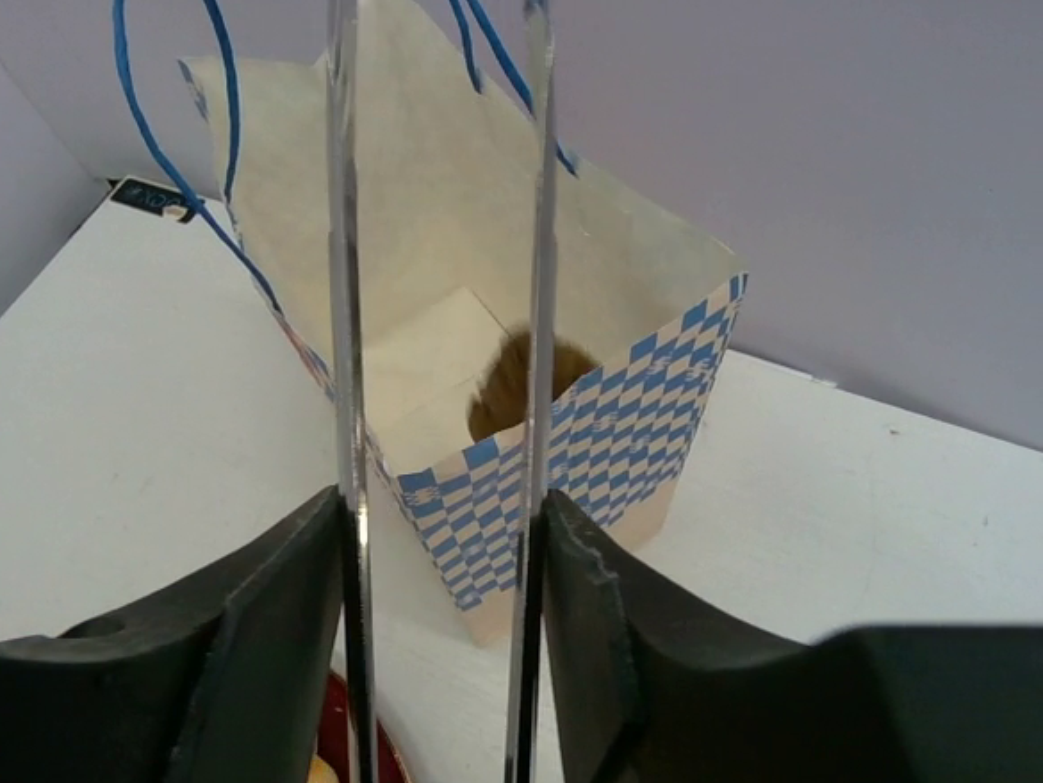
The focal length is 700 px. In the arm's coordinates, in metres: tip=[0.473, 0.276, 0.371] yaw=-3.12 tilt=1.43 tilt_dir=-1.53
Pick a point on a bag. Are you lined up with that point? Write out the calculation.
Bag: at (657, 380)
Going straight down, the gripper lands at: (537, 733)
Gap right in the image: about 0.066 m
Gap up in the image: about 0.098 m
Image right, in the arm's axes = (cos(yaw), sin(yaw)) = (cos(-3.12), sin(-3.12)) = (-1.000, -0.022)
Image up, in the arm's axes = (-sin(yaw), cos(yaw)) = (0.022, -1.000)
Move = gap right * image right + gap up * image up = 0.066 * (-1.000, -0.022) + 0.098 * (0.022, -1.000) = (-0.064, -0.099) m
Goal = tip + move = (0.473, 0.276) + (-0.064, -0.099) = (0.409, 0.177) m
Length of the move = sqrt((-0.064)^2 + (-0.099)^2) = 0.118 m
Lined up (within 0.02 m)? 0.118 >= 0.02, so no
